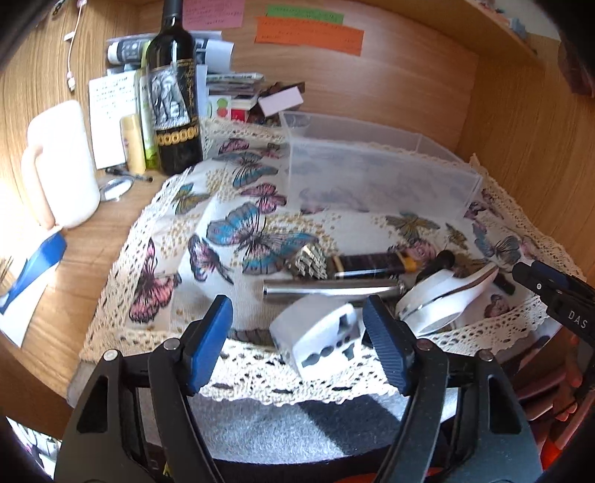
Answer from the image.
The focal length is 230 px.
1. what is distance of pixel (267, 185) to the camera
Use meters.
0.255 meters
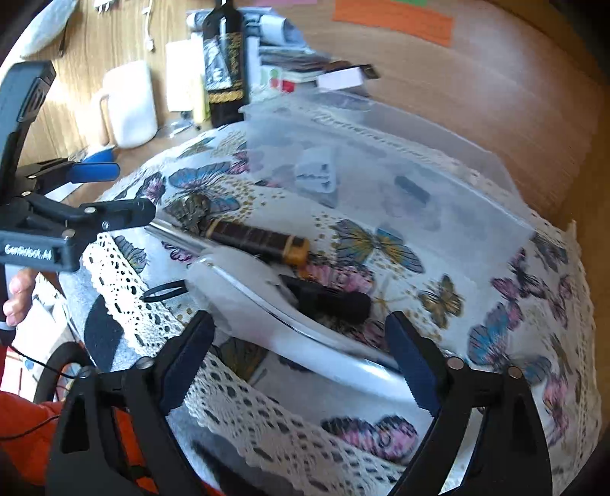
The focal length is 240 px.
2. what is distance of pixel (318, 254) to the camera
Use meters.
0.170 meters
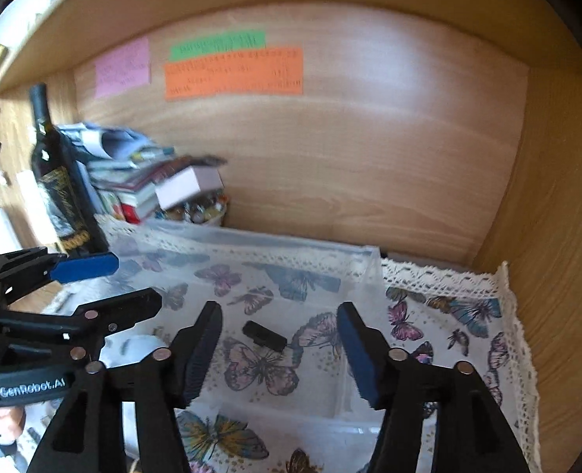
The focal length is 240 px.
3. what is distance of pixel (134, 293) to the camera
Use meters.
0.111 meters
